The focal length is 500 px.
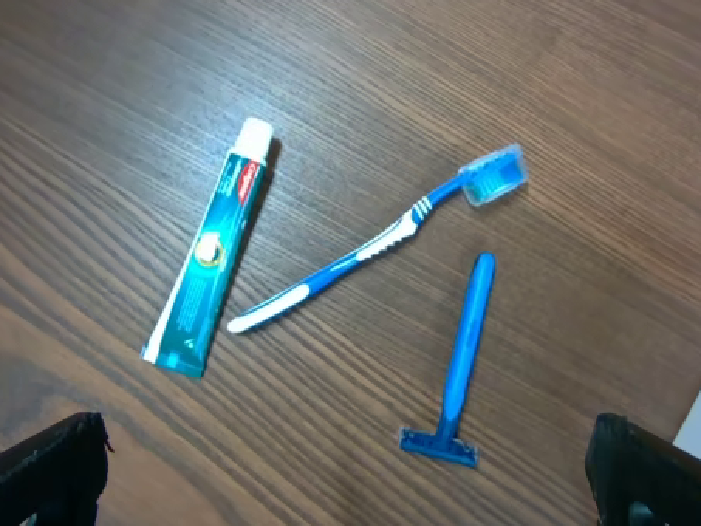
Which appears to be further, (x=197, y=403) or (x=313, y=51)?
(x=313, y=51)

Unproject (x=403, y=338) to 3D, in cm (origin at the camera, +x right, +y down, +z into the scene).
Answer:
(2.9, 4.2, 27.9)

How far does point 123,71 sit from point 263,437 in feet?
0.745

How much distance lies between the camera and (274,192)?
288 millimetres

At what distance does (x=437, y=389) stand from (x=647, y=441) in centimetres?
20.2

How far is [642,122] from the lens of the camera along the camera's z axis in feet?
0.954

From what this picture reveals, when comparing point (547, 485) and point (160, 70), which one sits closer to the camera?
point (547, 485)

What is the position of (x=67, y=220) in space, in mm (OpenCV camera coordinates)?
(-162, -24, 286)

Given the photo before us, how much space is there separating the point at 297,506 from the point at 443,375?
0.348 feet

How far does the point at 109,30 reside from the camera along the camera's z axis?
0.298 m

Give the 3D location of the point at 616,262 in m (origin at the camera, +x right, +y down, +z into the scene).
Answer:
(0.150, 0.000, 0.283)

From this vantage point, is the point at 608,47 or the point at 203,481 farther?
the point at 608,47

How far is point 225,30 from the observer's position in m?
0.298

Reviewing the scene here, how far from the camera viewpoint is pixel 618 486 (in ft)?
0.280

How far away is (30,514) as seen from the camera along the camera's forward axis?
75 mm

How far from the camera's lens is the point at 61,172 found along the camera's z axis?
11.39 inches

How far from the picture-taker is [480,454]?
273mm

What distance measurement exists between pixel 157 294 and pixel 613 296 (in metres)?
0.256

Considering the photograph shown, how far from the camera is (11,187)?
0.946 ft

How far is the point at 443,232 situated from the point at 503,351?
2.92 inches

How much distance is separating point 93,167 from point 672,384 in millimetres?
349
